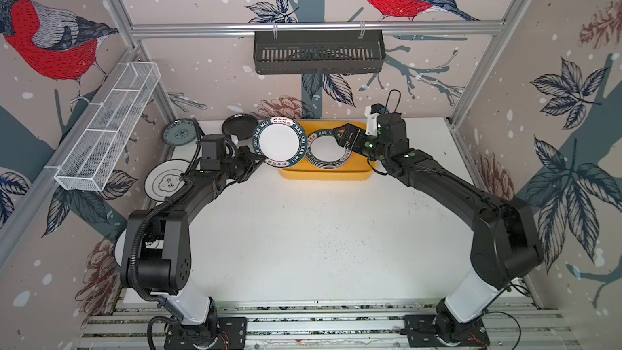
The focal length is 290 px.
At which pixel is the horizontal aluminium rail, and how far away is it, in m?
(377, 29), 0.918 m
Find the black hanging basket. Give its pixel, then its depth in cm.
(293, 54), 106.7 cm
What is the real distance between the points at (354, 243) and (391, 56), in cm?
65.7
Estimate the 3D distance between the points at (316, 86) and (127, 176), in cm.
73.5
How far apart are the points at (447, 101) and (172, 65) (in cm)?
107.7
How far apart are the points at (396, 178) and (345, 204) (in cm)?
35.9
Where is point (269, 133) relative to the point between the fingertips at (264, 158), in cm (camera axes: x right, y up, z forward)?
1.1, 7.9, 4.1
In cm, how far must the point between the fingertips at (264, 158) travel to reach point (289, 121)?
15.3
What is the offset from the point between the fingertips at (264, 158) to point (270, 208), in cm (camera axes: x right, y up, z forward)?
1.3, -17.0, 5.7
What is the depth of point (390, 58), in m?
1.054
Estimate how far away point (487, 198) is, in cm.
50.6
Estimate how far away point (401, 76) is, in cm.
111.0
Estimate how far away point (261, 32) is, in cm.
92.3
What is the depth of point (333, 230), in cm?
92.2
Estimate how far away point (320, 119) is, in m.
1.257
